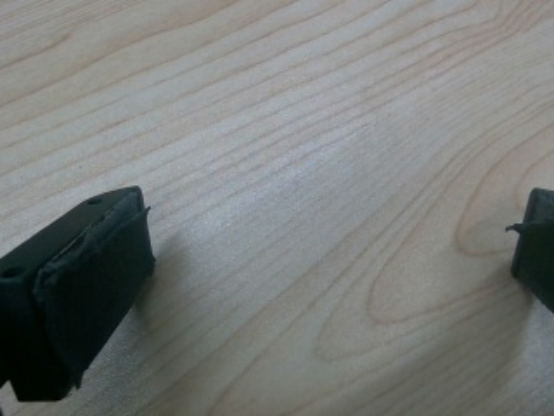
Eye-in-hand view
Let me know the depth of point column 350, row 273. 10.4 centimetres.
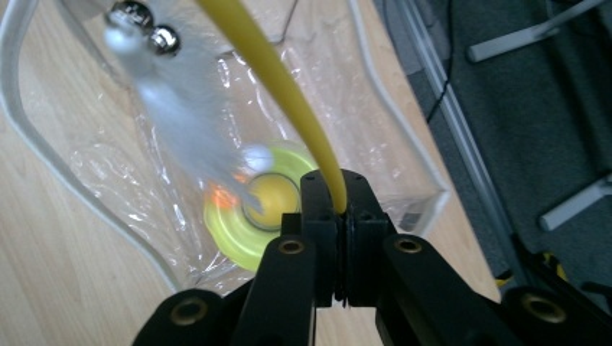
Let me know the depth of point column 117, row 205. 34.4 centimetres.
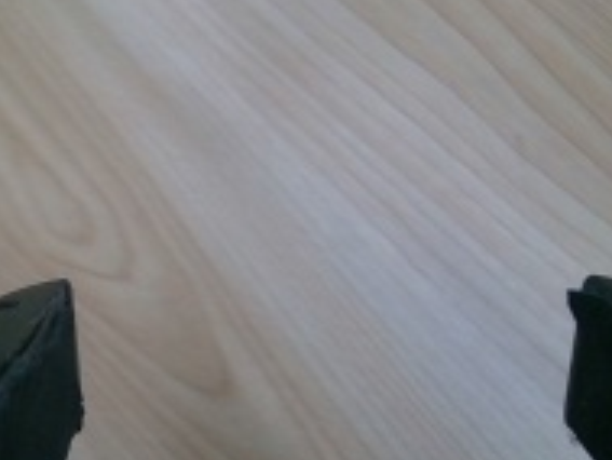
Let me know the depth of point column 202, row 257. 17.3 centimetres.
